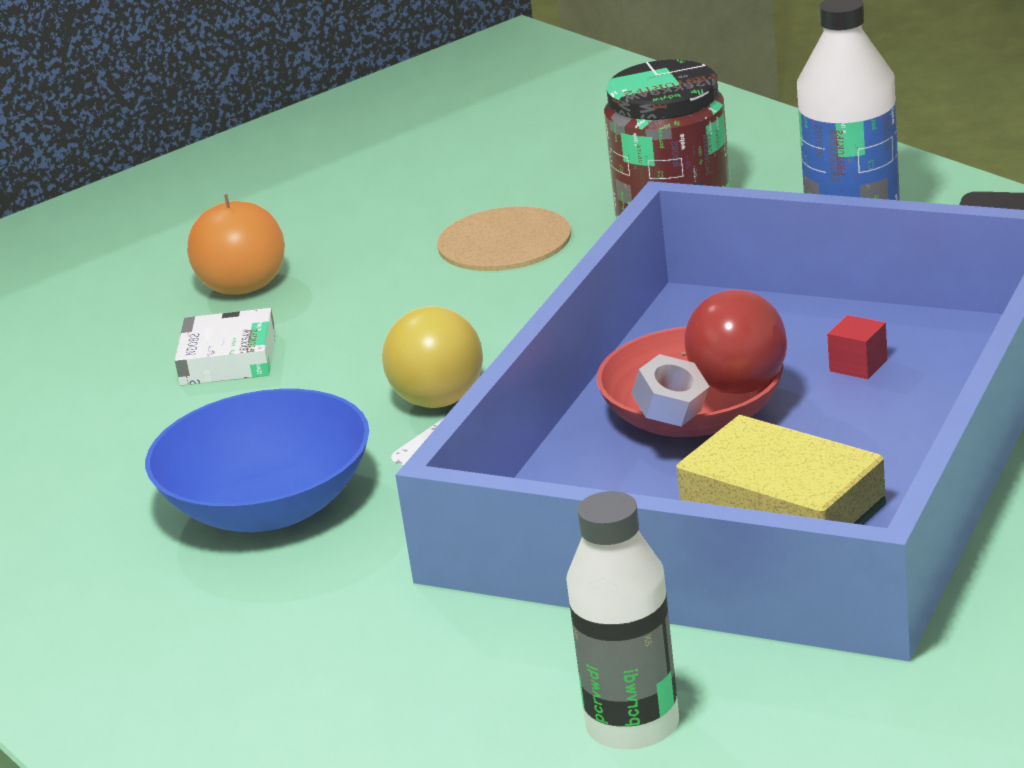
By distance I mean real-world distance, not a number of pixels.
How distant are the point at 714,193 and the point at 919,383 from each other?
0.213m

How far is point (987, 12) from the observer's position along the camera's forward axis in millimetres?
3904

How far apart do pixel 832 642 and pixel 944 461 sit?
11.7 cm

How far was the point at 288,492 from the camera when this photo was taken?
59.26 inches

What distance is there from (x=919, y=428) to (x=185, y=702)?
485 mm

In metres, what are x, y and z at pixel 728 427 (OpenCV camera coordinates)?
(0.131, 0.026, 1.444)

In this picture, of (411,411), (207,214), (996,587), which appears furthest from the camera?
(207,214)

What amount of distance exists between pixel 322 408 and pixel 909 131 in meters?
2.156

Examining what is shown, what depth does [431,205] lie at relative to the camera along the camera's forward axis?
1868 mm

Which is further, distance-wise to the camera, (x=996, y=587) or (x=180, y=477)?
(x=180, y=477)

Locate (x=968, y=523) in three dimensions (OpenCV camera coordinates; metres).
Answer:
(0.262, 0.080, 1.370)

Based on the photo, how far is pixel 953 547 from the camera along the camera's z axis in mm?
1343

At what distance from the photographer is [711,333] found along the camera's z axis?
1.472 m

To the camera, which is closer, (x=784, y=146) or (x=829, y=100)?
(x=829, y=100)

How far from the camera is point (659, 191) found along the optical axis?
166.3 cm

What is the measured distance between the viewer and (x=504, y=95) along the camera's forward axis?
2.048m

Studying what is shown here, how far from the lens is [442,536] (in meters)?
1.377

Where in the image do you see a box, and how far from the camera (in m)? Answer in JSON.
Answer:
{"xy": [225, 346], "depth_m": 1.653}
